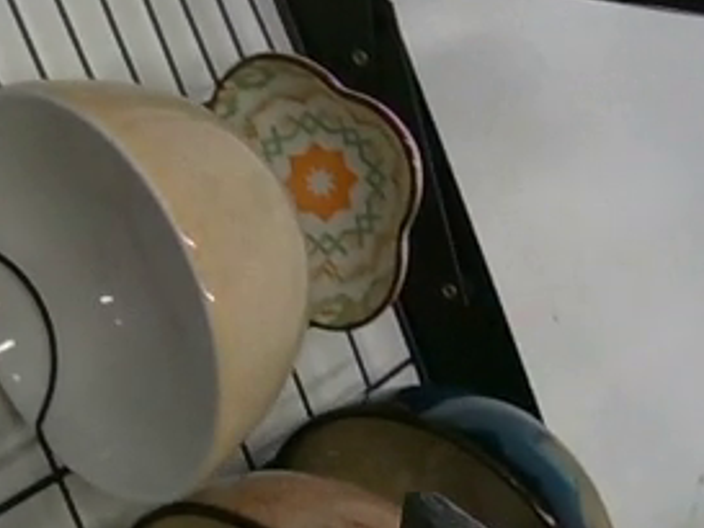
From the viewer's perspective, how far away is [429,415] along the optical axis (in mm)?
305

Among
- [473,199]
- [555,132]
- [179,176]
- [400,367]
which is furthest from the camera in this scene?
[555,132]

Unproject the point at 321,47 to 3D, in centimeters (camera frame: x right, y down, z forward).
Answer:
(-1.3, -8.4, 40.3)

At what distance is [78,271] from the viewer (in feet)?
1.005

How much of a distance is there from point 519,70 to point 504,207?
0.279 feet

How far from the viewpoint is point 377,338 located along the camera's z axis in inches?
16.76

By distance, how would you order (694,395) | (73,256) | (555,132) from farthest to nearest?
(694,395) > (555,132) > (73,256)

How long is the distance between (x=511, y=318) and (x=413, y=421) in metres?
0.223

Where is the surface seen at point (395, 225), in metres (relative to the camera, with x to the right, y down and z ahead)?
(0.014, -0.013, 0.345)

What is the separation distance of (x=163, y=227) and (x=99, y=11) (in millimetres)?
173

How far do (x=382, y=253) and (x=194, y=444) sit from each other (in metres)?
0.124

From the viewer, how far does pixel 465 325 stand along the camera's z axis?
40.2 cm

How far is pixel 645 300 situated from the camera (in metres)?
0.625

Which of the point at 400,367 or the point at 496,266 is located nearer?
the point at 400,367

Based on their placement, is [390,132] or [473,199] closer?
[390,132]

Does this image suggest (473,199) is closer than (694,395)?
Yes

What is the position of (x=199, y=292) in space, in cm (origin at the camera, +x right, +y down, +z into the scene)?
(-3.4, 0.6, 22.4)

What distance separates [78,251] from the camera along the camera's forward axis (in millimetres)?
304

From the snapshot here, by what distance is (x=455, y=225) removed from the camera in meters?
0.393

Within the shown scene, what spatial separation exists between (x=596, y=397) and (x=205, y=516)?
1.149 ft

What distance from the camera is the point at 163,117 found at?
23.8cm

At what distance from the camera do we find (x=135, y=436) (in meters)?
0.290

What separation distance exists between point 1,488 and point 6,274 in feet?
0.223
